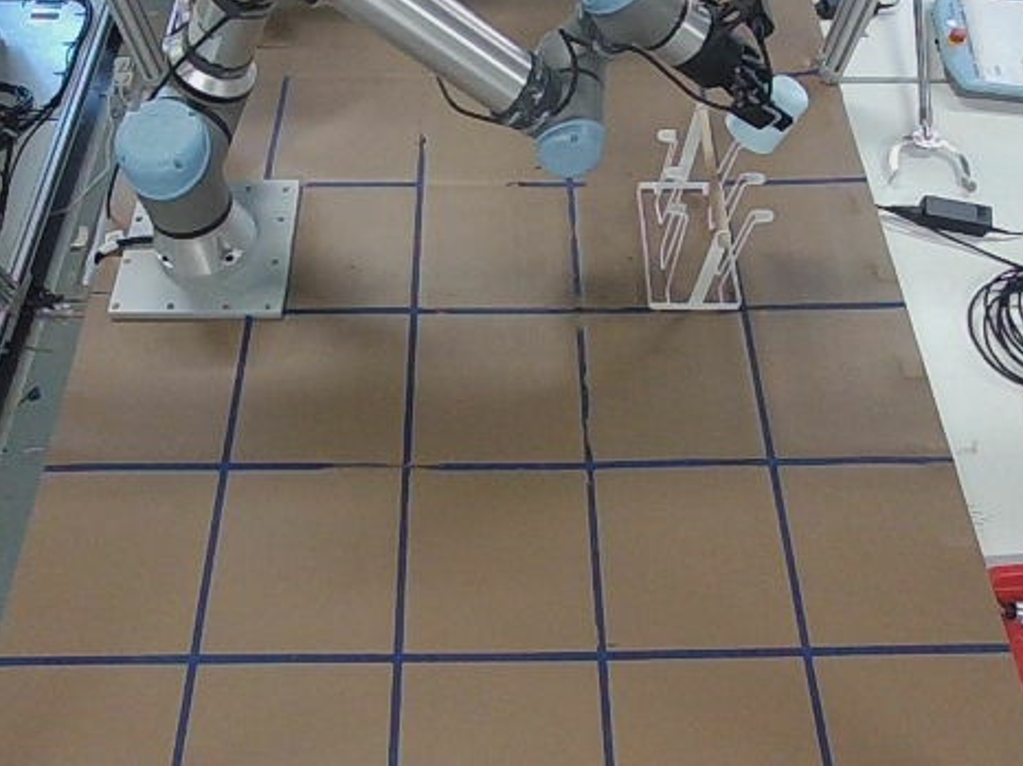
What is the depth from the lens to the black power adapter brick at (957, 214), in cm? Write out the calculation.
True size: about 11.7 cm
Edge pixels: (921, 209), (993, 219)
Size in the image = sqrt((993 - 921)^2 + (219 - 209)^2) = 73 px
Focal length: about 810 px
Distance from the camera = focal length * true size / size in the image = 810 * 11.7 / 73 = 129.8 cm
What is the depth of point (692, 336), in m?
1.154
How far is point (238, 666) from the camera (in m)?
0.942
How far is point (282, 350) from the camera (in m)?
1.151
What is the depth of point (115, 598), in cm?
97.9
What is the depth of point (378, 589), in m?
0.983
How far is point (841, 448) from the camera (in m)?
1.065
